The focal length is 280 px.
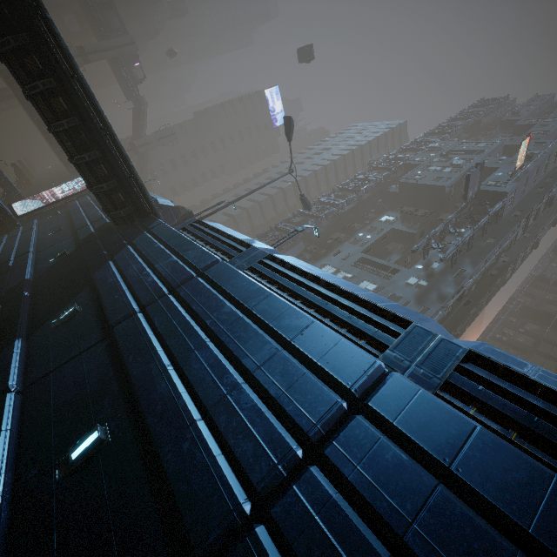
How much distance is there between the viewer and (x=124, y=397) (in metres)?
5.74

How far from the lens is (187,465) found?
4.13 metres

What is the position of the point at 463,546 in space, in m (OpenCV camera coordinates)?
(1.86, 2.70, 2.80)

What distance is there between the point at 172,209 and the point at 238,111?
68932 millimetres

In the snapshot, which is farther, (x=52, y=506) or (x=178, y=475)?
(x=52, y=506)

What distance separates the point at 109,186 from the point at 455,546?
1567 cm

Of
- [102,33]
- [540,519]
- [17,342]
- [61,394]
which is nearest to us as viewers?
[540,519]

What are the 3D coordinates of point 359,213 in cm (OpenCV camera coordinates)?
(1130, -901, 3869)

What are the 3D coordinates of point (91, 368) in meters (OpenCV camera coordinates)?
(-4.49, 2.17, 6.70)

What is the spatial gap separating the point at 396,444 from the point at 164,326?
5.48 metres

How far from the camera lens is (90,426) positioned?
5387 mm

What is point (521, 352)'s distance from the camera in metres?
43.7

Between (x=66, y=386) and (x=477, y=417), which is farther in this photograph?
(x=66, y=386)

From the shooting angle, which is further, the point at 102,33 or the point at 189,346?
the point at 102,33

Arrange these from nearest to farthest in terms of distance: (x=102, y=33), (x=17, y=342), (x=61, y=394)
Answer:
1. (x=61, y=394)
2. (x=17, y=342)
3. (x=102, y=33)

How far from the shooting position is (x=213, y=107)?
70.9 m

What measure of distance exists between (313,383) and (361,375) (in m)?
0.79

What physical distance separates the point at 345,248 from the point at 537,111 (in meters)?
49.6

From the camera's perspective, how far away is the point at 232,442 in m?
4.22

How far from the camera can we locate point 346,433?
3.90m

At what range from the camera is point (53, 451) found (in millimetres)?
5176

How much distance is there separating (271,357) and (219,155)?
80.5m

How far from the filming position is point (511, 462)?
321 centimetres
